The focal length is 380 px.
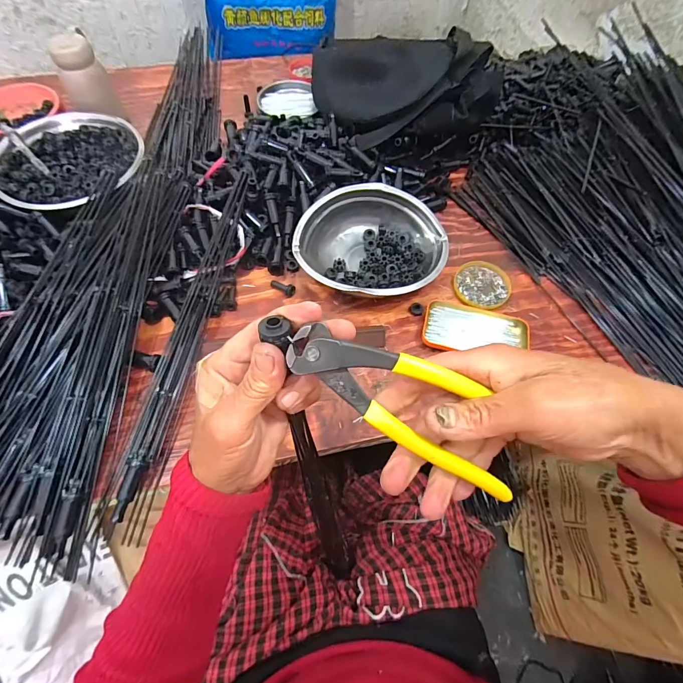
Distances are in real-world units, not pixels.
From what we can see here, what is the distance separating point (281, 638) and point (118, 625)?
26.2 centimetres

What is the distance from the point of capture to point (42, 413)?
0.446 meters

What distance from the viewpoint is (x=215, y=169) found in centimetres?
63.5

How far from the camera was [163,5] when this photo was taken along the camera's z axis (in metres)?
1.488

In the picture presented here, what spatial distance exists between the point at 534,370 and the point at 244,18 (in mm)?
1699

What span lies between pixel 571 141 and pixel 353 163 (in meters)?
0.381

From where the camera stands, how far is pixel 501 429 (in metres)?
0.201

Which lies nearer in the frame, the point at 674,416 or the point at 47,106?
the point at 674,416

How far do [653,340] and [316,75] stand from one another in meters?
0.758

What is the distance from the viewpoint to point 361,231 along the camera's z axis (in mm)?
614

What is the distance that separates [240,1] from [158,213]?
1247 millimetres

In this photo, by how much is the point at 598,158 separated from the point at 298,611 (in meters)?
0.806

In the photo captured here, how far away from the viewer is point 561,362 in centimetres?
20.2

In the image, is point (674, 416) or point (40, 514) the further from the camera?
point (40, 514)

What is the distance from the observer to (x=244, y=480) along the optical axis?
251mm

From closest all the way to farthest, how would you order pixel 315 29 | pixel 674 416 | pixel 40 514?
1. pixel 674 416
2. pixel 40 514
3. pixel 315 29

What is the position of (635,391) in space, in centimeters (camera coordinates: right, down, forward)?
(14.9, 2.5, 19.0)

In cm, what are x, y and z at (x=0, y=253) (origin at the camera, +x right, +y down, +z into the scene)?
(-48.1, -12.4, 53.0)

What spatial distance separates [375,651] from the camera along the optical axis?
465mm

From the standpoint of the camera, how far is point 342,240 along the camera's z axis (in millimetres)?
607

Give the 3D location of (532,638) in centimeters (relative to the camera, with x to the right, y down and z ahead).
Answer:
(52.7, 81.9, 103.5)

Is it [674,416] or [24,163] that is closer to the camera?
[674,416]

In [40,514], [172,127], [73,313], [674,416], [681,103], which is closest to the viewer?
[674,416]
